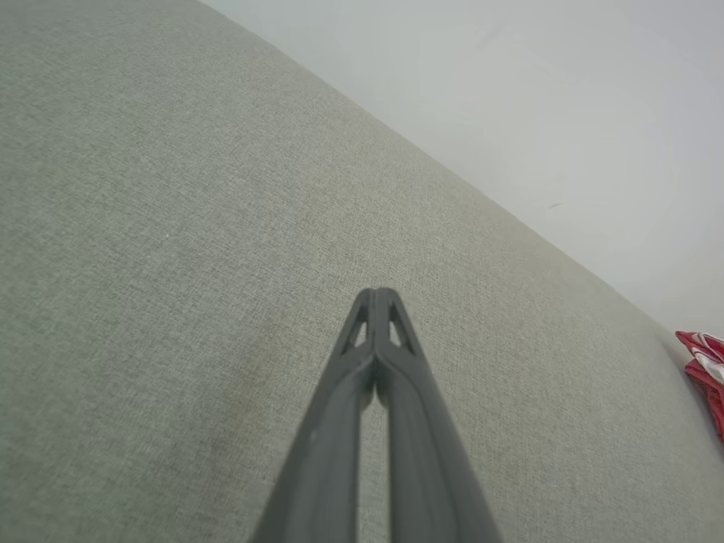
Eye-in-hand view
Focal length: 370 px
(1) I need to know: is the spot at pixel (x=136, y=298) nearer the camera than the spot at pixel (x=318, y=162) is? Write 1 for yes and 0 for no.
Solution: 1
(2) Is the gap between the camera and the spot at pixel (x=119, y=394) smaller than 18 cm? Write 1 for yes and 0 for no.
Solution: 1
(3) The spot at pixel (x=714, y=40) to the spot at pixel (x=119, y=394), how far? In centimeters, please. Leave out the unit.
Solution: 70.0
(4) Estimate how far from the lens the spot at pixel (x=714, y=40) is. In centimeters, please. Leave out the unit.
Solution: 42.4
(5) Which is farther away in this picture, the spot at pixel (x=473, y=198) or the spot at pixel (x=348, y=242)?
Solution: spot at pixel (x=473, y=198)
